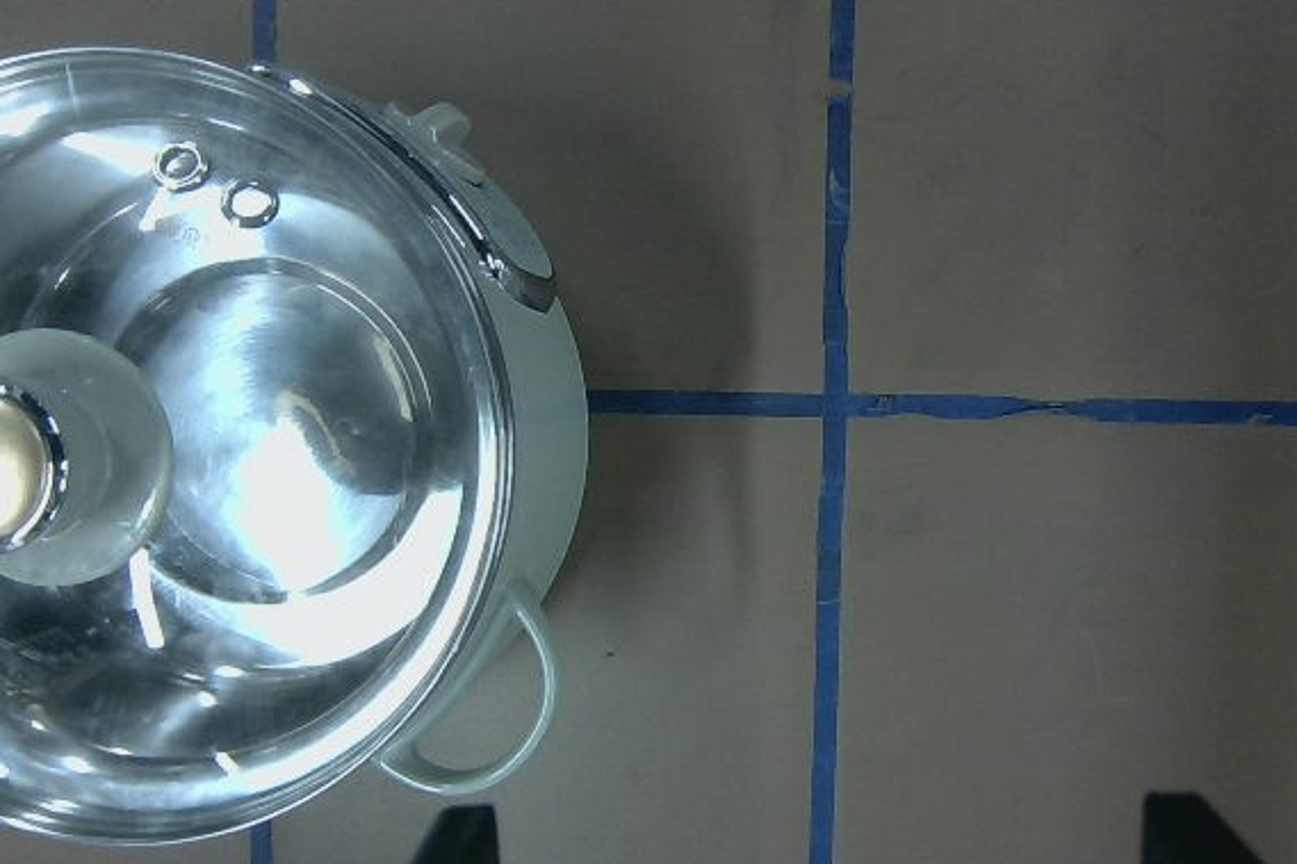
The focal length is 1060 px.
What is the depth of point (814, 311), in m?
0.444
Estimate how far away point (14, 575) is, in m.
0.281
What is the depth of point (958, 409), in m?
0.445
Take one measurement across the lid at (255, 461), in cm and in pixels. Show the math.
True size ≈ 22.4 cm
Edges: (255, 76), (255, 819)
Size in the image = 819 - 76 = 743 px
